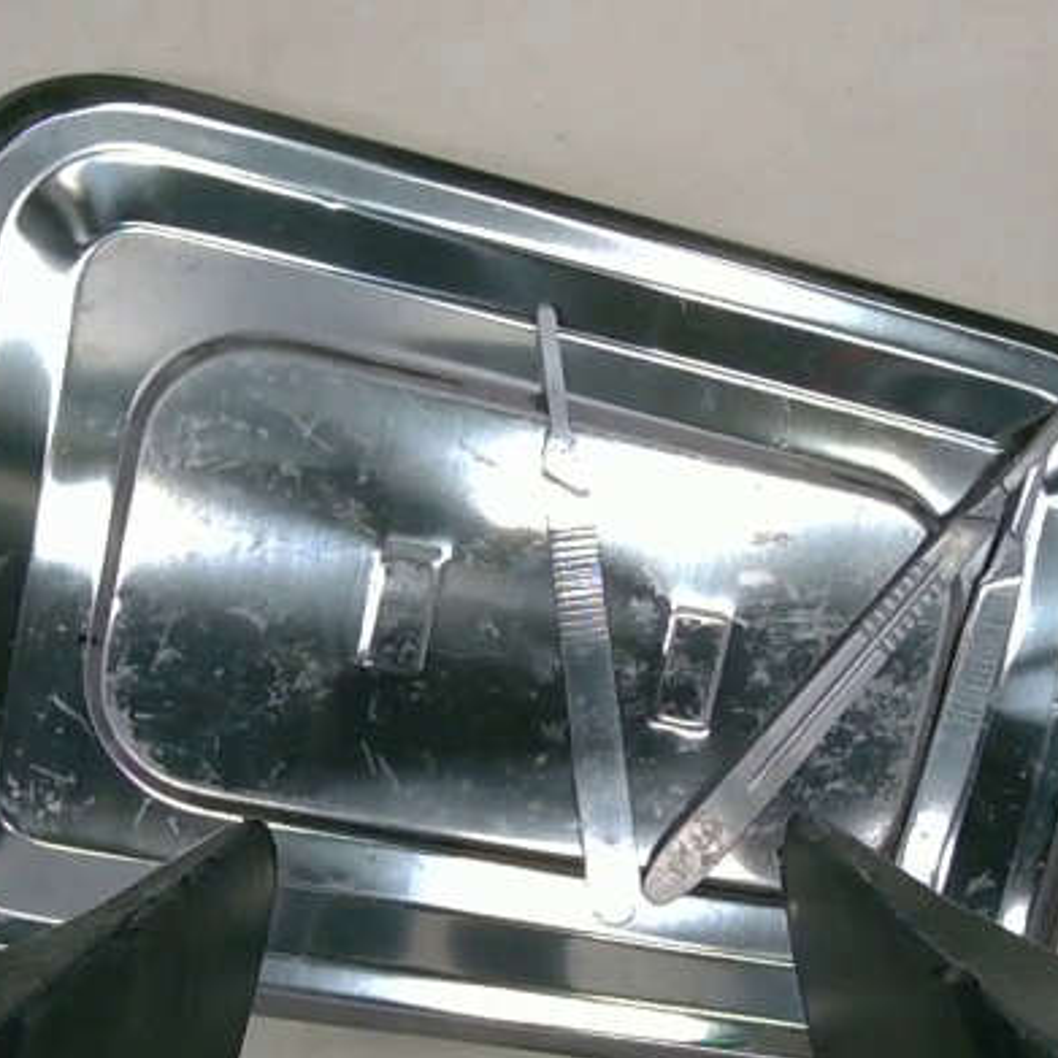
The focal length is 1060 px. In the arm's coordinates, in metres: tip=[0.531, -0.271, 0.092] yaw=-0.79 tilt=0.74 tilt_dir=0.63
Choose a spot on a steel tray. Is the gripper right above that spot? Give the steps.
Steel tray: at (207, 566)
Spot straight below the gripper: (500, 745)
Error right in the picture ≈ -0.055 m
Error up in the picture ≈ 0.036 m
Picture right, in the arm's axes = (cos(yaw), sin(yaw)) = (cos(-0.79), sin(-0.79)) = (0.704, -0.710)
Picture up, in the arm's axes = (-sin(yaw), cos(yaw)) = (0.710, 0.704)
Move = error right · picture right + error up · picture up = -0.055 · (0.704, -0.710) + 0.036 · (0.710, 0.704) = (-0.013, 0.064) m
Target = tip + move = (0.531, -0.271) + (-0.013, 0.064) = (0.518, -0.207) m
Length of the move = √((-0.013)² + 0.064²) = 0.065 m
Lined up (within 0.02 m)? 0.065 ≥ 0.02, so no
